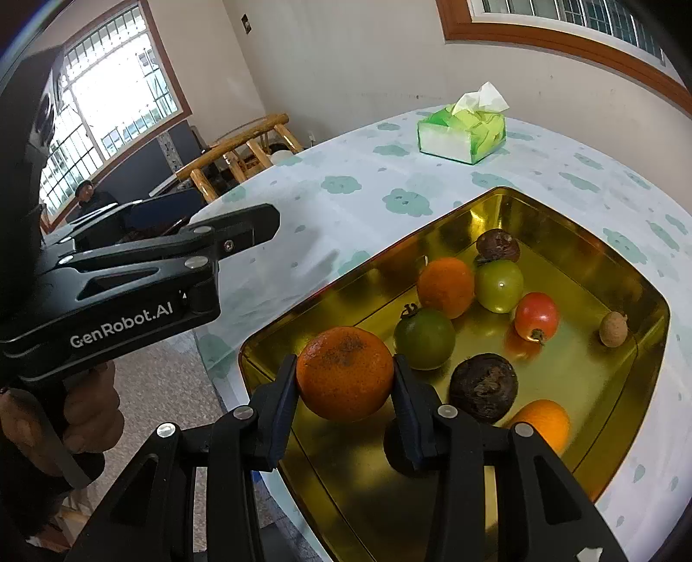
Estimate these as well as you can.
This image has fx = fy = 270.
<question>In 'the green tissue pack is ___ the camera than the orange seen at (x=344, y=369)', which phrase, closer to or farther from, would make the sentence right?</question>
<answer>farther from</answer>
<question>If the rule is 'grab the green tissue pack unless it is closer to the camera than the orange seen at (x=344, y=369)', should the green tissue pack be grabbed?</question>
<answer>yes</answer>
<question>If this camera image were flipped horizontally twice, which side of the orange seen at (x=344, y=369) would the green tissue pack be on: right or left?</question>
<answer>right</answer>
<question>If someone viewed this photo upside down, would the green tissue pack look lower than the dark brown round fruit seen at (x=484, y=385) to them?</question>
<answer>yes</answer>
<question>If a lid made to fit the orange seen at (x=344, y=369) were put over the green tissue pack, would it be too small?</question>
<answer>yes</answer>
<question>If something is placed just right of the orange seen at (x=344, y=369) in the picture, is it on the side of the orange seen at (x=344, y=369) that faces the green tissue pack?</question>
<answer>yes</answer>
